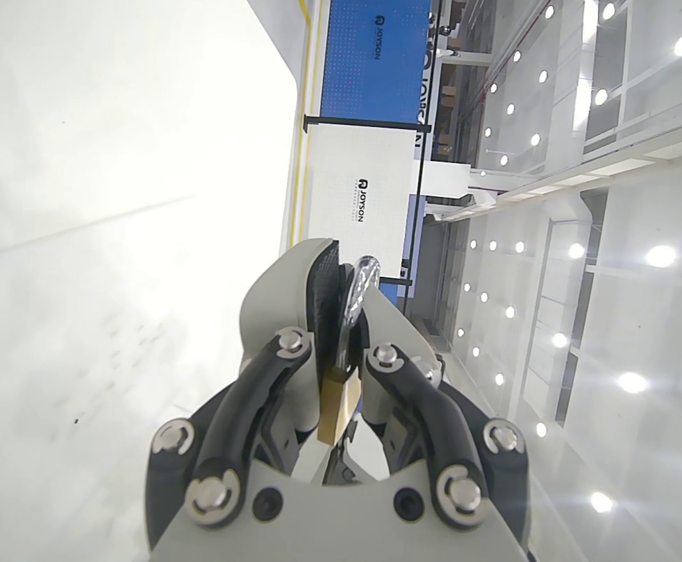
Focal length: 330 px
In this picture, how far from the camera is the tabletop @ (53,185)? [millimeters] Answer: 182
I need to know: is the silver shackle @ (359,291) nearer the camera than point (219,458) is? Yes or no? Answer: No.
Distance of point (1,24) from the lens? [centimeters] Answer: 13.6
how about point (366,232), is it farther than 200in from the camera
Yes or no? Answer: No.
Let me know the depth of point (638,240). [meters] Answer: 3.338
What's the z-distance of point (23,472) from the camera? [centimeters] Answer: 18.8
